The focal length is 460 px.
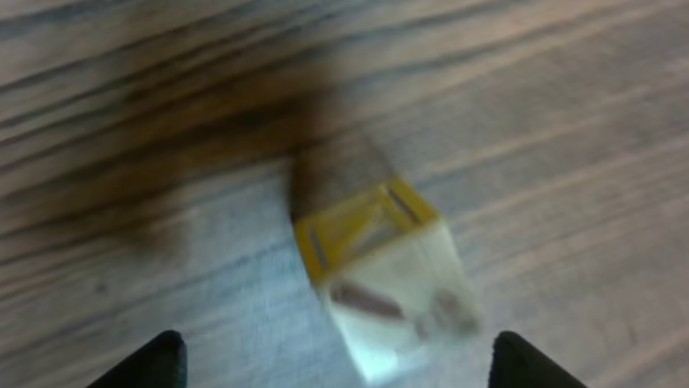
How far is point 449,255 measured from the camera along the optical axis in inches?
3.64

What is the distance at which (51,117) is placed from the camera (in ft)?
0.31

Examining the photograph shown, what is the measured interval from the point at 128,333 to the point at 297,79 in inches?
3.06

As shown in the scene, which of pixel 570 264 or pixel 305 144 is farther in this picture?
pixel 570 264

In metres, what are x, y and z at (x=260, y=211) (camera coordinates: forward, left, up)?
(0.112, 0.021, -0.004)

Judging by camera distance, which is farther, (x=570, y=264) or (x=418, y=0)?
(x=570, y=264)

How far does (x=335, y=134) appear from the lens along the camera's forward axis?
0.11m

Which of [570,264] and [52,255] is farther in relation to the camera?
[570,264]

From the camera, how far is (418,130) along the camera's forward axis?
114mm

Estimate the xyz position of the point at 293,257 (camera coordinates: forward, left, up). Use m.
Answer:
(0.119, 0.013, -0.017)

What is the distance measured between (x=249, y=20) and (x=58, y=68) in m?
0.04

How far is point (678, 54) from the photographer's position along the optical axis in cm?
12.3

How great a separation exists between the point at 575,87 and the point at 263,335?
0.11m

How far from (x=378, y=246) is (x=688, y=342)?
145mm

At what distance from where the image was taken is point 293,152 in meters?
0.11

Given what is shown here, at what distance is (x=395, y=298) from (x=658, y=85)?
96 mm

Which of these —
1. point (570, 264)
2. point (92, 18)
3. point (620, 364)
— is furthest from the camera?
point (620, 364)

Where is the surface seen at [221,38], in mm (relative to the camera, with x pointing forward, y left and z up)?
(97, 26, 33)

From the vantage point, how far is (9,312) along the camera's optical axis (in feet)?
0.35

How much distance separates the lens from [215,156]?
0.345 ft

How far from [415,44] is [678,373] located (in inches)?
6.29

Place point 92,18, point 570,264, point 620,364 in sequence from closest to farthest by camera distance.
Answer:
point 92,18 < point 570,264 < point 620,364

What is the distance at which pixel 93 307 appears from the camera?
11.1 cm
